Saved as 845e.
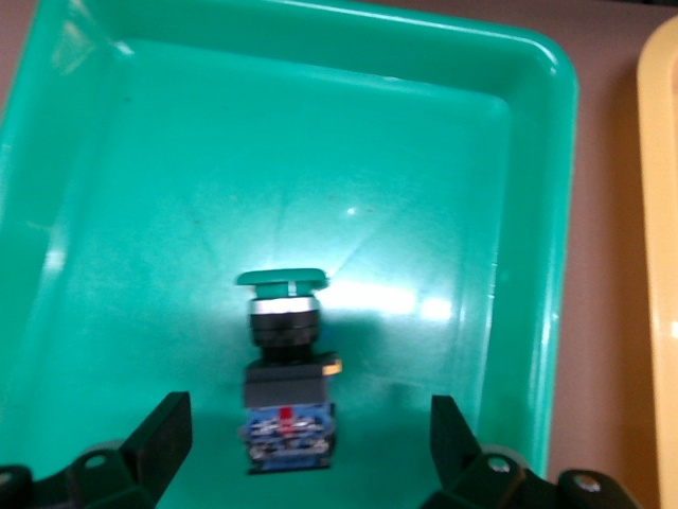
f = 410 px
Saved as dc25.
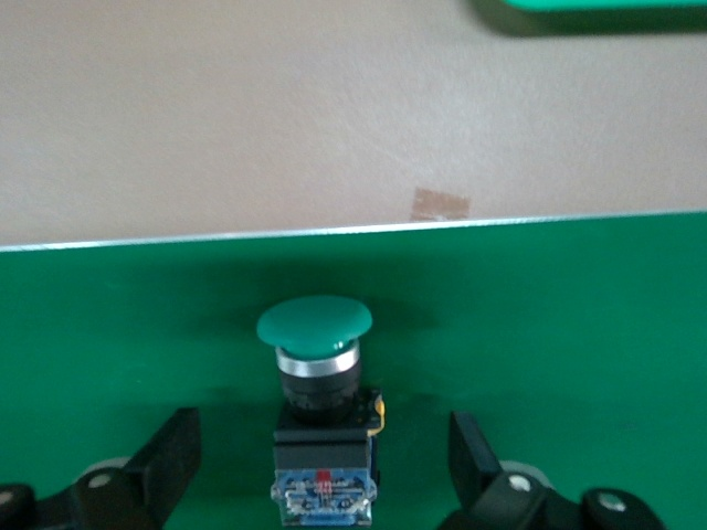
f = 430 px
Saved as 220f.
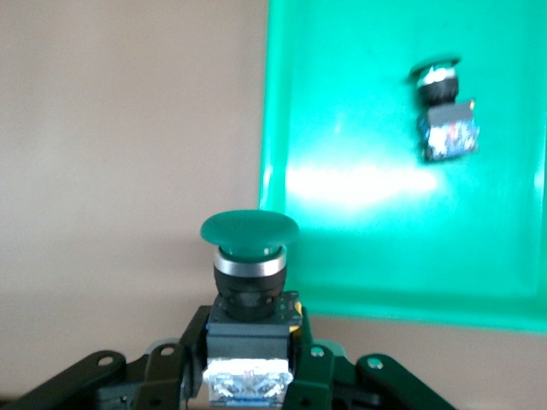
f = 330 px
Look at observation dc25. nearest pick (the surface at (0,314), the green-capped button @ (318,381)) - The green-capped button @ (318,381).
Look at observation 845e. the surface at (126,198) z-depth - 0.198 metres.
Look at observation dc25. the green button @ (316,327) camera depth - 0.145 metres.
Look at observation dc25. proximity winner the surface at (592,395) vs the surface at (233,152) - The surface at (592,395).
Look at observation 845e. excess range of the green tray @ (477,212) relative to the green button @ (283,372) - 0.043 metres.
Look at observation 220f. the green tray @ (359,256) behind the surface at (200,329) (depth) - 0.151 metres.
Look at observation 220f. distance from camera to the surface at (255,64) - 0.297 metres.
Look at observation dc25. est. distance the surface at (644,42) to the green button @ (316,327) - 0.209 metres.
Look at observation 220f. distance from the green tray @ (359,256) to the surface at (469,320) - 0.096 metres.
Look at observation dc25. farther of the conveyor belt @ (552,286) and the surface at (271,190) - The surface at (271,190).
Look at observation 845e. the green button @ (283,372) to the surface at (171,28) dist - 0.176 metres.
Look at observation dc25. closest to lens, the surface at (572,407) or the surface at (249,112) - The surface at (572,407).
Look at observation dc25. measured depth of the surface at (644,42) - 0.205 metres.
